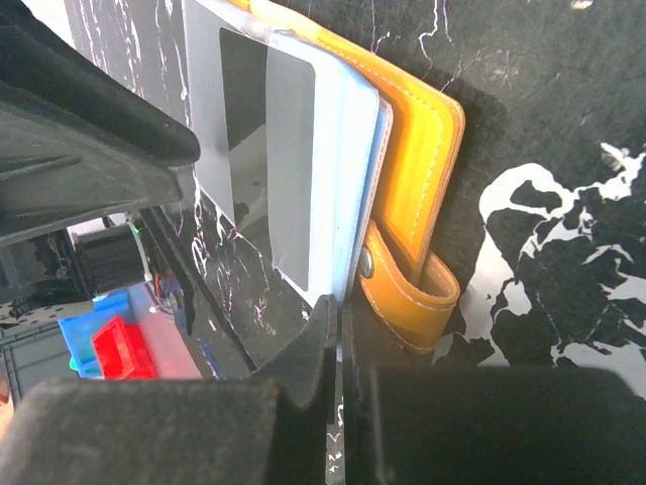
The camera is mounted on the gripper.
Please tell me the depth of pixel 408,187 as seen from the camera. The camera sees pixel 408,187 at a depth of 103mm.
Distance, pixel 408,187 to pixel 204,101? Taking depth into account, pixel 408,187 and pixel 204,101 are 151mm apart.
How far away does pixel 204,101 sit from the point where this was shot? Pixel 204,101 has a depth from the camera of 219mm.
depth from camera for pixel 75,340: Relative to the camera, pixel 75,340 sits at a depth of 819mm.
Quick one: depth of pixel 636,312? The photo places pixel 636,312 at a depth of 76mm.
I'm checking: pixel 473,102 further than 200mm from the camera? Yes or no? no
